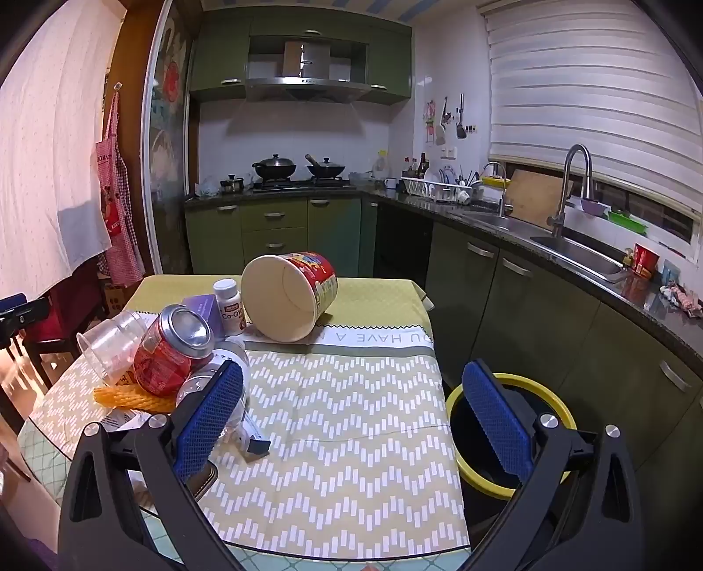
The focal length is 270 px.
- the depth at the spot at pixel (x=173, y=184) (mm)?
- 1353mm
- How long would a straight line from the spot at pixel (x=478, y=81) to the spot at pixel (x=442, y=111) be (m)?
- 0.416m
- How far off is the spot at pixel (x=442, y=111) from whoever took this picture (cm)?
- 161.1cm
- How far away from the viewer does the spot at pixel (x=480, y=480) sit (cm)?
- 22.4cm
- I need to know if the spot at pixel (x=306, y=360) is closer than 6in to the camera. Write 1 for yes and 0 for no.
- 0
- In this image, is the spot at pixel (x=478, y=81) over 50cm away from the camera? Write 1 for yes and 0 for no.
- 1
